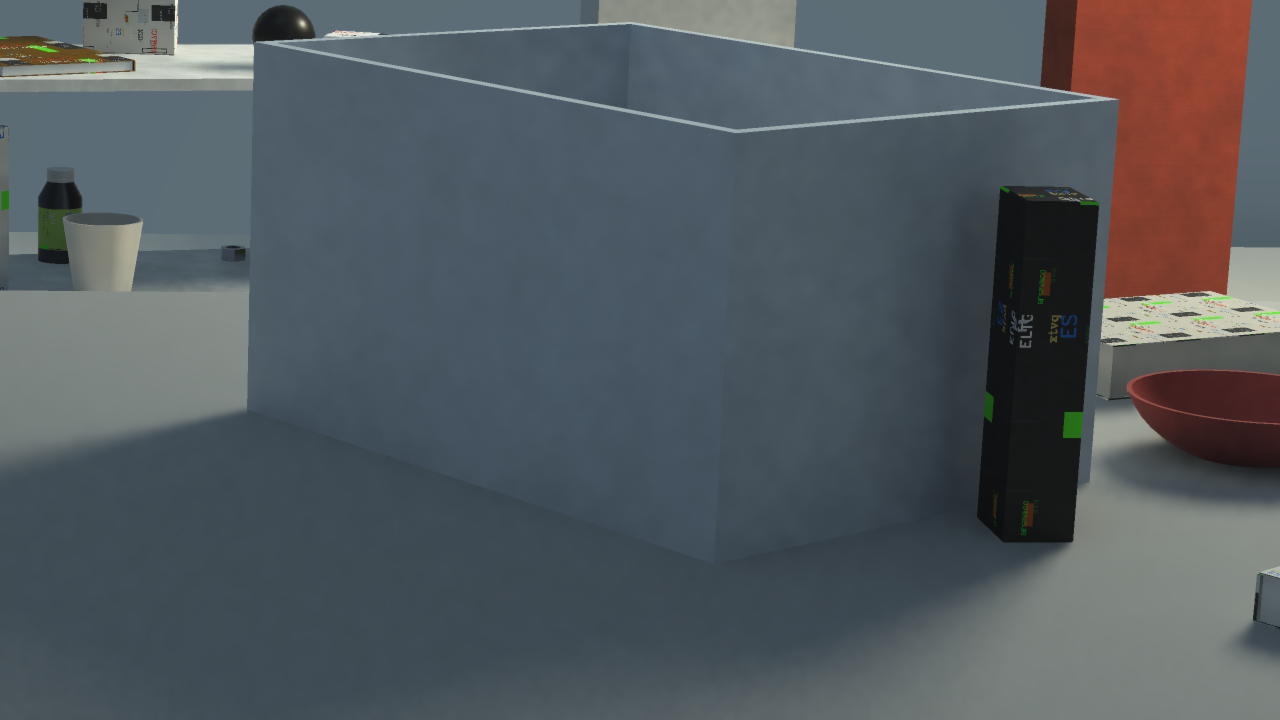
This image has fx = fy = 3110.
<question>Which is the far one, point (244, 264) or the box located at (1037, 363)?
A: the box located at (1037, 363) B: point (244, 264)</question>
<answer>B: point (244, 264)</answer>
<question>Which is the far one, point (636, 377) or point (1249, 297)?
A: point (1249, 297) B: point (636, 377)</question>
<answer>A: point (1249, 297)</answer>
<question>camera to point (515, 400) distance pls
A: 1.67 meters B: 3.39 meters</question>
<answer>A: 1.67 meters</answer>
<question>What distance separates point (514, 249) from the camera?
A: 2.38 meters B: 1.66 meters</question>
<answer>B: 1.66 meters</answer>
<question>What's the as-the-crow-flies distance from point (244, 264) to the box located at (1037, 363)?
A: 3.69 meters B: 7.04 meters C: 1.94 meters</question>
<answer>C: 1.94 meters</answer>
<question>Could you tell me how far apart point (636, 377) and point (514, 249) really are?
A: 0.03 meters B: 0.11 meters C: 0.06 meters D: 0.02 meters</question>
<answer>B: 0.11 meters</answer>
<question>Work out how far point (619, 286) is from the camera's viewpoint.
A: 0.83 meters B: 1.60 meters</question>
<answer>B: 1.60 meters</answer>
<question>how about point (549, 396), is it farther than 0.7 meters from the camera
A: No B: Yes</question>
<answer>B: Yes</answer>
